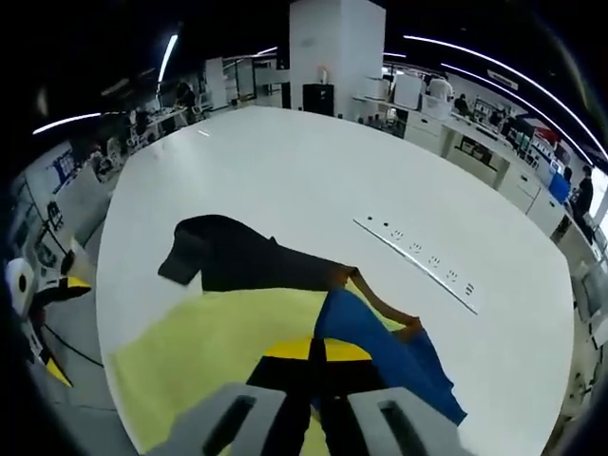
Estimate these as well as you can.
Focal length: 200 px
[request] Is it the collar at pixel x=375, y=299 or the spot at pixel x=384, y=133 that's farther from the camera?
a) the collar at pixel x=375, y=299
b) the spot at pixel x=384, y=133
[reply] b
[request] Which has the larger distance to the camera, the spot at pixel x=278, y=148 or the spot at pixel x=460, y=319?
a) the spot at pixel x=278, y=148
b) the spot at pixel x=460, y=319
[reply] a
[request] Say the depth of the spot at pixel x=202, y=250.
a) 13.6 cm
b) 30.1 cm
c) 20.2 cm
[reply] b
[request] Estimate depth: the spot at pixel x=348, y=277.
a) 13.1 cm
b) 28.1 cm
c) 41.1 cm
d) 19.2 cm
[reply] b
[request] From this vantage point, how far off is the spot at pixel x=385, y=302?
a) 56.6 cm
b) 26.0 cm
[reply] b
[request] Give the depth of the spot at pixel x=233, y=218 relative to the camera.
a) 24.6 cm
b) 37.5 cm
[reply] b
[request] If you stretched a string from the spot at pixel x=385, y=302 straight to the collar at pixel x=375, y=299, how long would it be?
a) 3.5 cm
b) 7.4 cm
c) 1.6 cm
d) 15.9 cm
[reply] c
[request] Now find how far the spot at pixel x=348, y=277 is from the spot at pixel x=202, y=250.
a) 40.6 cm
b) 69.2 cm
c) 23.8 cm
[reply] c
